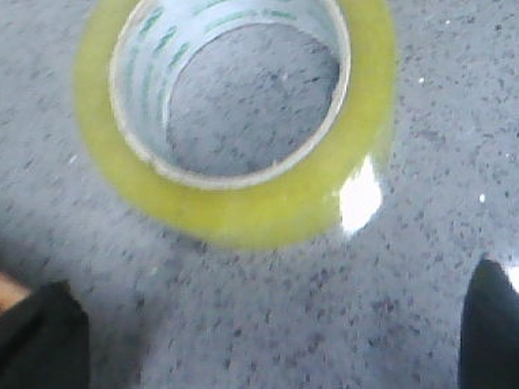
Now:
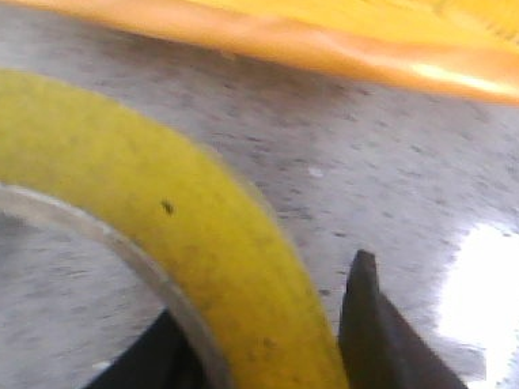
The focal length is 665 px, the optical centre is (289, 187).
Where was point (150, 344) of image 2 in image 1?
on the gripper
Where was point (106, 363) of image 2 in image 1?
hidden
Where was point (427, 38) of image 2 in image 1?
out of view
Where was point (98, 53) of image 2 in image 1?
out of view
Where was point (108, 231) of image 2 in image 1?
moved
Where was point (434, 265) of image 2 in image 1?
hidden
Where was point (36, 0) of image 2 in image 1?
out of view
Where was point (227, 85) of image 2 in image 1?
out of view
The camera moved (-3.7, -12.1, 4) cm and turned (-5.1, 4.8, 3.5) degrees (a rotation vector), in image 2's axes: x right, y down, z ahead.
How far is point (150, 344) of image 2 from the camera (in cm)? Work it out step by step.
In image 1: it moves with the camera, so can't triangulate
Depth ≈ 9.8 cm
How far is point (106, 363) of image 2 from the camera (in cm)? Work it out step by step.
In image 1: hidden, so can't triangulate
Depth ≈ 23.1 cm
